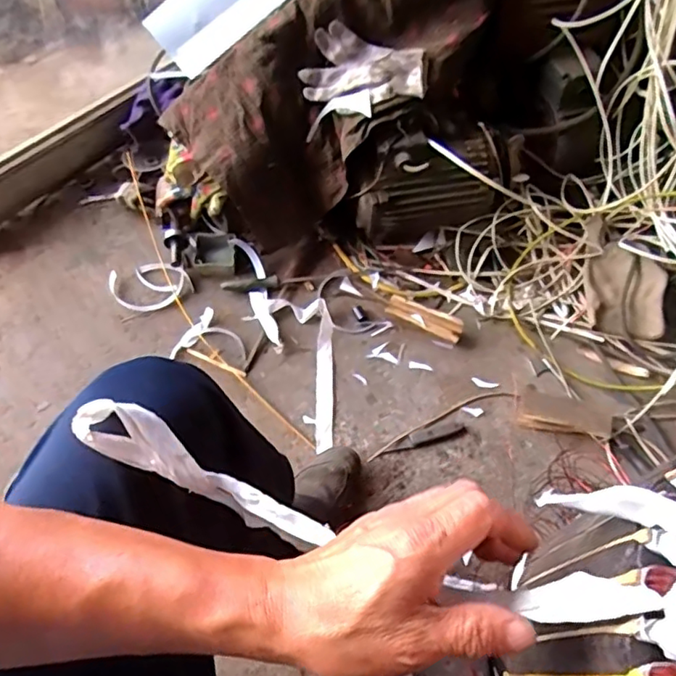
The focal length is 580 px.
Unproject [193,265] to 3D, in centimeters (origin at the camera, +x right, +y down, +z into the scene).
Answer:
(-25.9, -12.9, 103.2)

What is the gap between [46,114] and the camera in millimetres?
1220

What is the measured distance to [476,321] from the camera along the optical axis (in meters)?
0.99

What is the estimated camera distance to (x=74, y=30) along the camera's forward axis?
97.1cm

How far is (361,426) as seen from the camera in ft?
2.98

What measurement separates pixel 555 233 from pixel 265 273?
20.44 inches

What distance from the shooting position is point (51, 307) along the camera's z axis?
1012 millimetres

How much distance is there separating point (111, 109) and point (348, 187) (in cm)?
50.6

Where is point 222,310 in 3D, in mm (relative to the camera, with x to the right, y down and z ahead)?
(-201, -47, 1001)

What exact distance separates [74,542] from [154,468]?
3.54 inches

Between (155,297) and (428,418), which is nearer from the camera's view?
(428,418)

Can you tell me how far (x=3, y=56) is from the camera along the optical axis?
124.0 cm

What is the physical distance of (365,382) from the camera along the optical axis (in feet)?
3.11

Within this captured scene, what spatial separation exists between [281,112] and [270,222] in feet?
0.58

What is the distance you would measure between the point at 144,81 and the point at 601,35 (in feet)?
2.59

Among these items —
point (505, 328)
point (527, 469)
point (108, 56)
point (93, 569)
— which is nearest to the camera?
point (93, 569)

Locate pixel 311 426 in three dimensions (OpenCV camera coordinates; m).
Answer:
(-0.042, 0.139, 0.907)

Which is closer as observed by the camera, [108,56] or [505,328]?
[505,328]

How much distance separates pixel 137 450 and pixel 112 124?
911mm

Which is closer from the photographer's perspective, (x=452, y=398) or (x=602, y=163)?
(x=452, y=398)

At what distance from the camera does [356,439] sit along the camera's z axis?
89.6 centimetres

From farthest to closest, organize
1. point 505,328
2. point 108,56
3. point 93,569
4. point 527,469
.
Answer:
point 108,56, point 505,328, point 527,469, point 93,569

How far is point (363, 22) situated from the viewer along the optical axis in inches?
34.92
